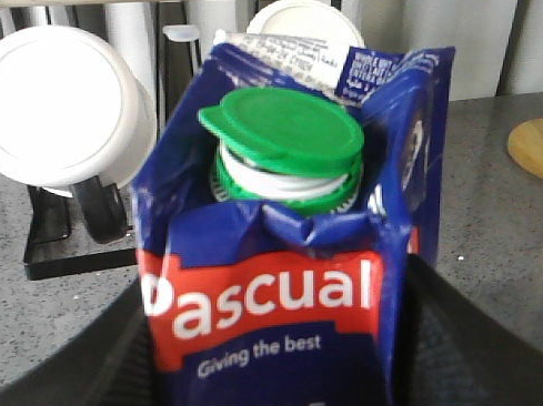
Checking: how far is the milk near 295,245 from my camera right now? Reply in plain English. It may not be in the frame, in which case answer "skip".

The camera sees the milk near 295,245 at a depth of 8.8 cm.

Is there a green cap in view? Return a boolean.

True

Camera distance of point 23,113? Reply in plain English.

The scene depth at point 23,113 is 28.3 cm.

Estimate the camera's range to point 248,297. Reply in plain English.

Looking through the camera, point 248,297 is about 9.0 cm away.

